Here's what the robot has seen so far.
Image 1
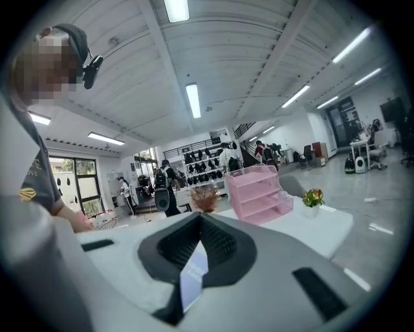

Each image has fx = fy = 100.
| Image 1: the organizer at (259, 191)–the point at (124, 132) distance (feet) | 11.0 |
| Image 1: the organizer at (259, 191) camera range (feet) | 1.4 |
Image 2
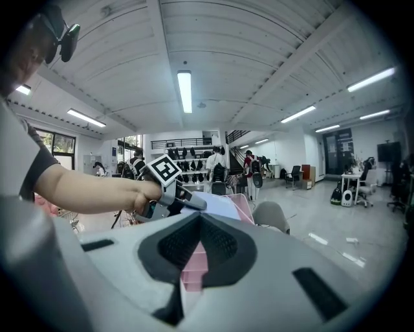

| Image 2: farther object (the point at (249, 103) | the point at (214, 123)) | point at (214, 123) |
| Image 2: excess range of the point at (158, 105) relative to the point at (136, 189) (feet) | 6.6 |
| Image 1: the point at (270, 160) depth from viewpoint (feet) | 8.4 |
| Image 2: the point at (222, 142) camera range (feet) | 11.7 |
